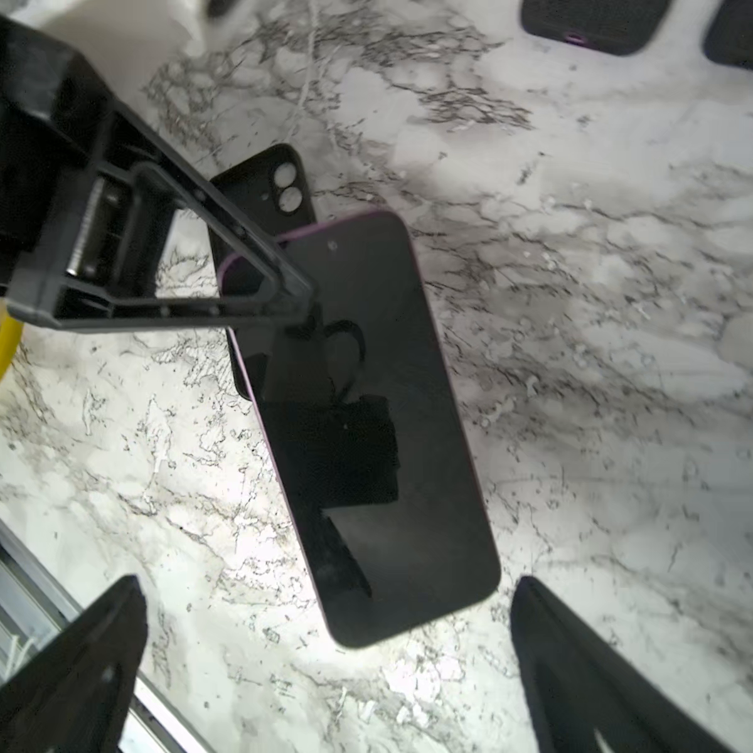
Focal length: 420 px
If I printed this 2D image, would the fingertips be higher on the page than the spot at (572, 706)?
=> yes
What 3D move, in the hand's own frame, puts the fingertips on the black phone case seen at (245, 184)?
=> left: 5.5 cm, then up: 6.0 cm, then forward: 25.1 cm
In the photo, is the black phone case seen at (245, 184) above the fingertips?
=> yes
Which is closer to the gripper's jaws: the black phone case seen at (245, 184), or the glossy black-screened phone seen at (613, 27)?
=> black phone case
